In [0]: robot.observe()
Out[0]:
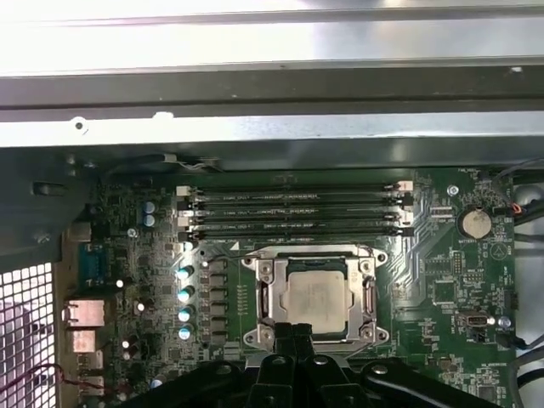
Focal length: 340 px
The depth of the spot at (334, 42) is 25.3 centimetres.
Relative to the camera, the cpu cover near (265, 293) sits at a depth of 23.4 centimetres.
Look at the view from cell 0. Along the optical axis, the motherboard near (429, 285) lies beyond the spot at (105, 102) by 14.9 centimetres.
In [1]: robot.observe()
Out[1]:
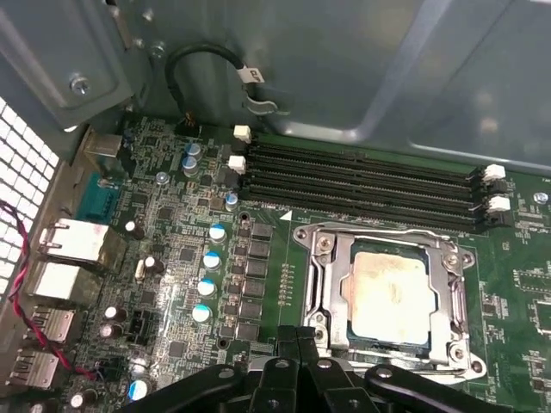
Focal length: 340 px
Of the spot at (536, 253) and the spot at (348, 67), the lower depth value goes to the spot at (348, 67).
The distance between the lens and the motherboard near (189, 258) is 17.8 centimetres.
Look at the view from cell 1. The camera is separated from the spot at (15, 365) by 14.0 centimetres.
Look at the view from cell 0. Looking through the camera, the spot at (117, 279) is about 23.8 centimetres away.
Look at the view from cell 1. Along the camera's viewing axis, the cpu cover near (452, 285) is 17.9 centimetres out.
